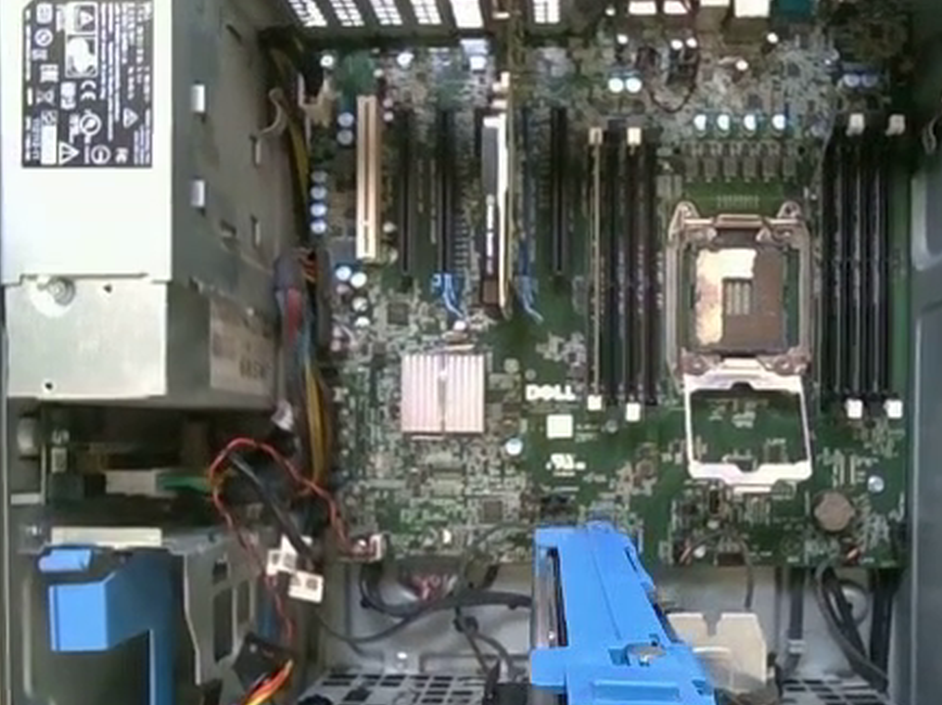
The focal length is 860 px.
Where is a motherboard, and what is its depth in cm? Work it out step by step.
Position in the image: (615, 250)
Opposite edges: (328, 283), (904, 283)
Size in the image = 904 - 328 = 576 px
Actual size: about 31.2 cm
Depth = focal length * actual size / size in the image = 860 * 31.2 / 576 = 46.6 cm
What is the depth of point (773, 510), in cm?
47.1
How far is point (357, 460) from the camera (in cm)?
47.2
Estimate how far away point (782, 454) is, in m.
0.468
